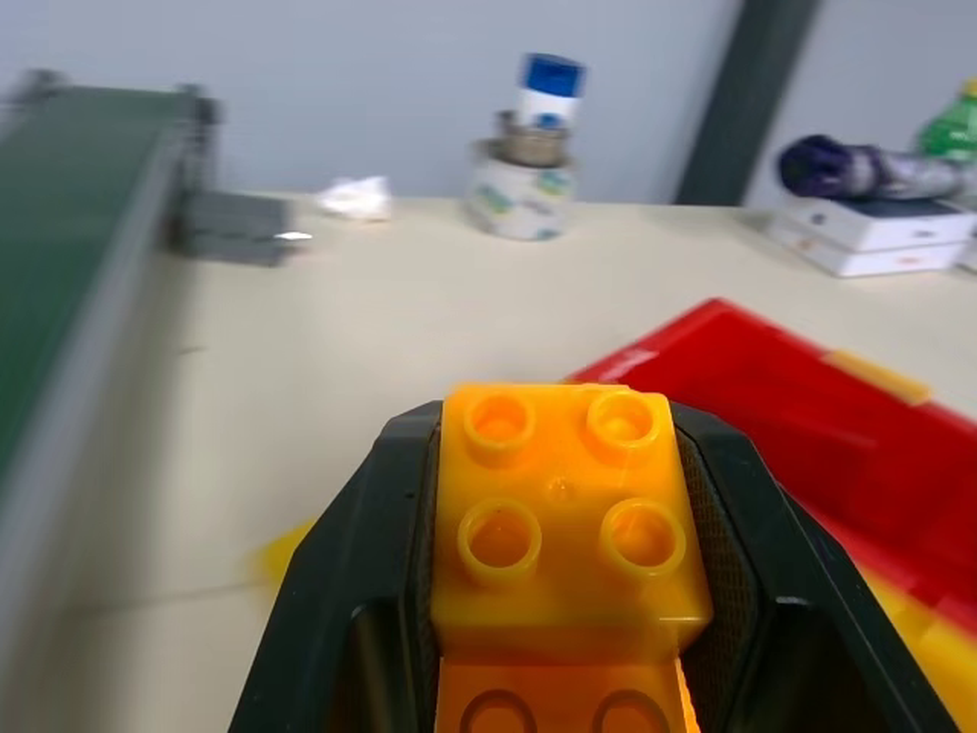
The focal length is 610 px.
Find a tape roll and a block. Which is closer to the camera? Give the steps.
Tape roll: at (516, 202), depth ≈ 50.0 cm
Block: at (568, 561), depth ≈ 7.1 cm
Comparison: 7.1 < 50.0
Answer: block
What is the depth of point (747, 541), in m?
0.06
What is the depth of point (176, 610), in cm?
20.5
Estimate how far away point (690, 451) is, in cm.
8.0
